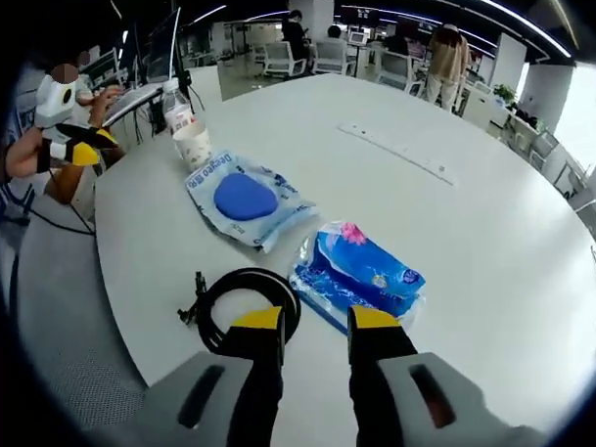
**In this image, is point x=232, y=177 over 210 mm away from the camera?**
yes

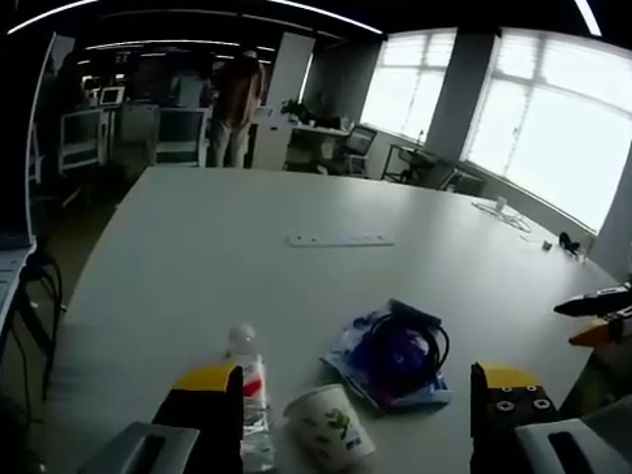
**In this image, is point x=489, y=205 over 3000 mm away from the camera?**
no

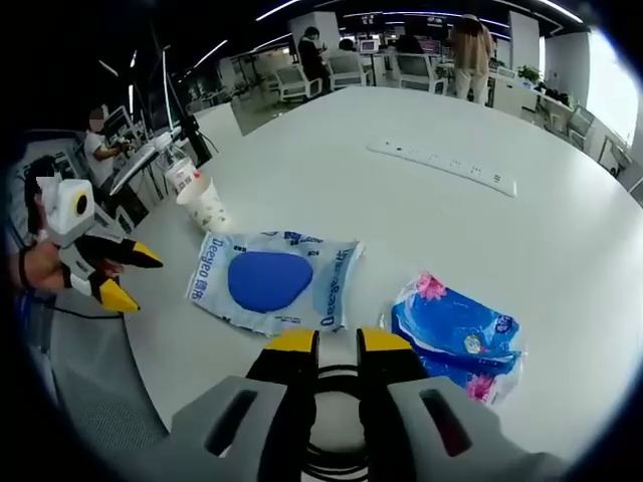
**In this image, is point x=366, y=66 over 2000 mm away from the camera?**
yes

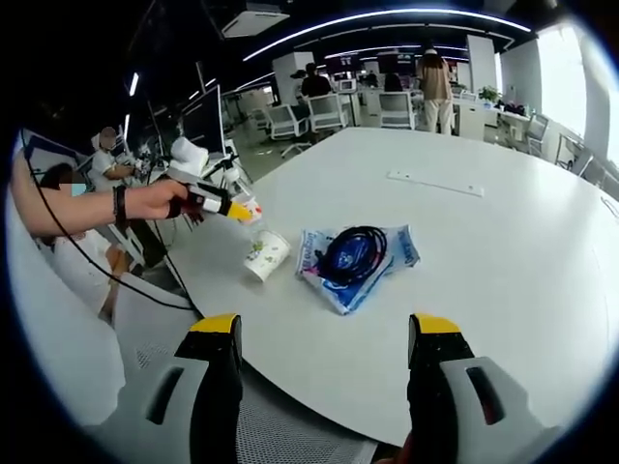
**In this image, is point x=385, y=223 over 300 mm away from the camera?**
yes

